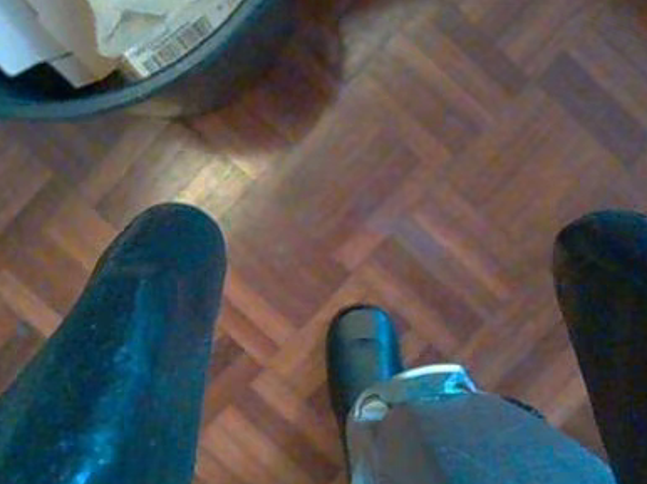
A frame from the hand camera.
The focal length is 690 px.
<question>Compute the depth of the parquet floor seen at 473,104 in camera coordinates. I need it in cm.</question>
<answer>62.0 cm</answer>
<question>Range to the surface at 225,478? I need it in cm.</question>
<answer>64.6 cm</answer>
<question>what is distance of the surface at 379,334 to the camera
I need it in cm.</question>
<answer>60.8 cm</answer>
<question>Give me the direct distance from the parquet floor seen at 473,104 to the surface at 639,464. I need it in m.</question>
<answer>0.571 m</answer>
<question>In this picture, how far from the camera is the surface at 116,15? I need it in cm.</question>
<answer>48.2 cm</answer>
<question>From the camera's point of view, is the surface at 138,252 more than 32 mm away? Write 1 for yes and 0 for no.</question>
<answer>1</answer>
